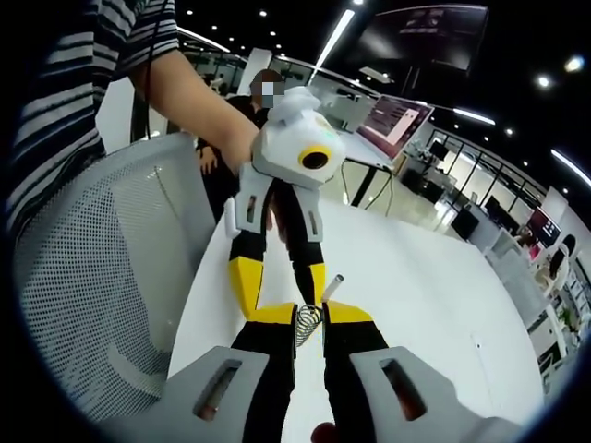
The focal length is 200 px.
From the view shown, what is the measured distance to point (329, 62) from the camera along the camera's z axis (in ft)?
13.760

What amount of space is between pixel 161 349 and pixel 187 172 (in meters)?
0.253

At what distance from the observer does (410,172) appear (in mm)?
4428

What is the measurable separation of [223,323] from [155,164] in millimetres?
215

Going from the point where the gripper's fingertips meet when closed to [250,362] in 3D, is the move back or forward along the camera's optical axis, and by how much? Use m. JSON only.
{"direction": "back", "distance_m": 0.073}

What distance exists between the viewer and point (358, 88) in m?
4.624

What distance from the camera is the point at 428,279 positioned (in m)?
0.409

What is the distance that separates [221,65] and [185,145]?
6040 millimetres

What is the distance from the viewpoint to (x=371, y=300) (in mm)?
308

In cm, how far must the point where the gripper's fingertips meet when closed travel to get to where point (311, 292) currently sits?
4.1

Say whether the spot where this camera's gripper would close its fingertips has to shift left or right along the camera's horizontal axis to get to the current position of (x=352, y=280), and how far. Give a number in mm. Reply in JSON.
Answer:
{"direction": "right", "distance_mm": 85}

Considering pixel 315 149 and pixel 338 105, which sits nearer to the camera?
pixel 315 149

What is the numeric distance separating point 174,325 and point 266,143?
25.1 cm

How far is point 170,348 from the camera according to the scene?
16.8cm

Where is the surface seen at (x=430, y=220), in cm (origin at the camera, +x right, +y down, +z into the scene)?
(253.6, 0.8, 330.1)

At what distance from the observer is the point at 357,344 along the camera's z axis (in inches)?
2.46

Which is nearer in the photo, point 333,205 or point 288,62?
point 333,205

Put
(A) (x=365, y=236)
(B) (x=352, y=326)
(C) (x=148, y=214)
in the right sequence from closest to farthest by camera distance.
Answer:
(B) (x=352, y=326) < (C) (x=148, y=214) < (A) (x=365, y=236)

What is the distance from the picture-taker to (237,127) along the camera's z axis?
204 mm

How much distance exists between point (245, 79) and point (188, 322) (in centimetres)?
591.1

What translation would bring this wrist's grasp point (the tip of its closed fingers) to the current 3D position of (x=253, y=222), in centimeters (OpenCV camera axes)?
(-4.4, -5.9, 2.9)

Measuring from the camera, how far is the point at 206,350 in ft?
0.541

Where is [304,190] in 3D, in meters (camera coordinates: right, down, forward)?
(0.001, -0.030, 0.200)

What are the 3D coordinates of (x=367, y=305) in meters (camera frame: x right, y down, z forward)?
(0.108, 0.145, 0.295)

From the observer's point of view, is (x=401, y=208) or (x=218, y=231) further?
(x=401, y=208)

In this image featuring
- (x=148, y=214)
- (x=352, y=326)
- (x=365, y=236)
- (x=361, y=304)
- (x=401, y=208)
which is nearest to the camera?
(x=352, y=326)

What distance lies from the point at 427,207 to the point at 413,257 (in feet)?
14.340
